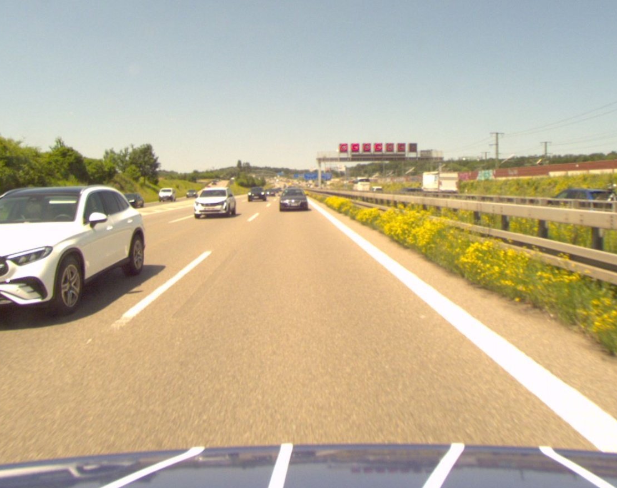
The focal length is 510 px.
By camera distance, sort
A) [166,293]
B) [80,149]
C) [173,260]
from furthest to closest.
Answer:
[80,149]
[173,260]
[166,293]

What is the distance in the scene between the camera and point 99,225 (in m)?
7.24

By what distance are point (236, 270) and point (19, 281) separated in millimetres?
4906

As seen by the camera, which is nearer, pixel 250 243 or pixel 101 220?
pixel 101 220

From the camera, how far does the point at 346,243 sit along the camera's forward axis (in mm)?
14168

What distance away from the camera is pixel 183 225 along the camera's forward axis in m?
22.5

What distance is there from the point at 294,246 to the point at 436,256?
5253mm

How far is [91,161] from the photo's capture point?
6821 cm

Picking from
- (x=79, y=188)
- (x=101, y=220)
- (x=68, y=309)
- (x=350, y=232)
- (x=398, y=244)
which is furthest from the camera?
(x=79, y=188)

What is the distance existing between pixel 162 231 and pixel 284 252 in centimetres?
875

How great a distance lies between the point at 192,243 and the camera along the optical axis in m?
15.0

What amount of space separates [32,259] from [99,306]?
1.74m

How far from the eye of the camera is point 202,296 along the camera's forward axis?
7.91 meters

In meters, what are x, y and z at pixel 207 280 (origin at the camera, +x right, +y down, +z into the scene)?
(-1.87, 0.63, 9.25)

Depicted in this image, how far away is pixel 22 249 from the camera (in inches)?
235

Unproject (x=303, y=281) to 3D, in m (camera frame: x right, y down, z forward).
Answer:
(-0.12, 0.62, 8.88)

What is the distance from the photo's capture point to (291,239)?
1563 cm

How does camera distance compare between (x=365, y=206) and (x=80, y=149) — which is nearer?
(x=365, y=206)

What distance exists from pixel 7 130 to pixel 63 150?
21.0 metres

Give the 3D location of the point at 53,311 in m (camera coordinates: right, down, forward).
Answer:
(-3.01, 0.77, 5.89)

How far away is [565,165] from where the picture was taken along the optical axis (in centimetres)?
6818

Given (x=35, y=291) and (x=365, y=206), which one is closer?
(x=35, y=291)

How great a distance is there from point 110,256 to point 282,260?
4355 millimetres
